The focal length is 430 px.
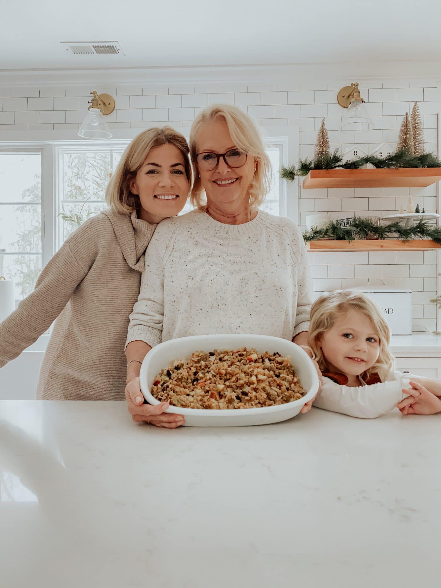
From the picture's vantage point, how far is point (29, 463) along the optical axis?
720 mm

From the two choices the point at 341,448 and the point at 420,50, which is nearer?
the point at 341,448

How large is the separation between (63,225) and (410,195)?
106 inches

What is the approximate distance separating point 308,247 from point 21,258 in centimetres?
231

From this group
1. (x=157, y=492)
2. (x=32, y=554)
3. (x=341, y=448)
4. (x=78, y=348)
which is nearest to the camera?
(x=32, y=554)

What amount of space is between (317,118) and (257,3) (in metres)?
1.02

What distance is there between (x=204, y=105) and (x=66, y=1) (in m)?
1.18

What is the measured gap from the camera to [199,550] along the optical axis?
495 mm

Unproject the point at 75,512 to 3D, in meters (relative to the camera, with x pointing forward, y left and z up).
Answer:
(0.57, 0.19, -0.29)

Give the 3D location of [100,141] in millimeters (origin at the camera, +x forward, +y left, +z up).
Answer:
(3365, 929, 1185)

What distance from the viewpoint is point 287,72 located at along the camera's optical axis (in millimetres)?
3170

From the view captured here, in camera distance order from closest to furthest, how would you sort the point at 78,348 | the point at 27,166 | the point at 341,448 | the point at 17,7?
the point at 341,448, the point at 78,348, the point at 17,7, the point at 27,166

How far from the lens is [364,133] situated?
3.21 m

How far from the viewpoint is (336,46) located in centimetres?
288

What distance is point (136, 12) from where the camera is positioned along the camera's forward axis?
2475 millimetres

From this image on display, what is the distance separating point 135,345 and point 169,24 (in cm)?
229

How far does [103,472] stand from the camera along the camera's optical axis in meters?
0.69

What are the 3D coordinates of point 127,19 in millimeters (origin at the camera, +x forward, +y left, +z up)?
(2551, 547, 1616)

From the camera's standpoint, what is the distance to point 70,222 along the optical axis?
347 cm

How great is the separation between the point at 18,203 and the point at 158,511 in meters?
3.49

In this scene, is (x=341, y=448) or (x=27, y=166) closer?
(x=341, y=448)

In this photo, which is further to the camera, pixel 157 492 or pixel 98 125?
pixel 98 125

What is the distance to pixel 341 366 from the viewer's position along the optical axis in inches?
44.0
